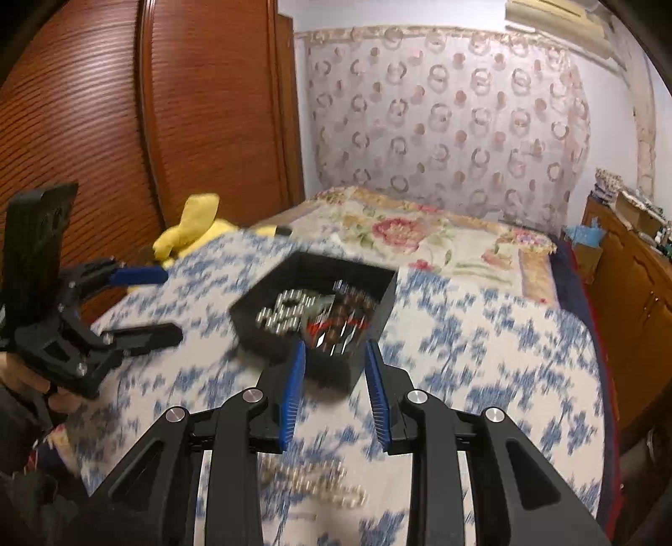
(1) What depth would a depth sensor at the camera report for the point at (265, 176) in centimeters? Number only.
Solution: 120.1
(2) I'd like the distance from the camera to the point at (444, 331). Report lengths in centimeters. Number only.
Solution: 26.6
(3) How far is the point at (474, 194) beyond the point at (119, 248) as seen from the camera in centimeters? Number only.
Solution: 104.9
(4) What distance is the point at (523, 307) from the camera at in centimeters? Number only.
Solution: 28.1
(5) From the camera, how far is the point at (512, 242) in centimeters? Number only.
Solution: 98.2
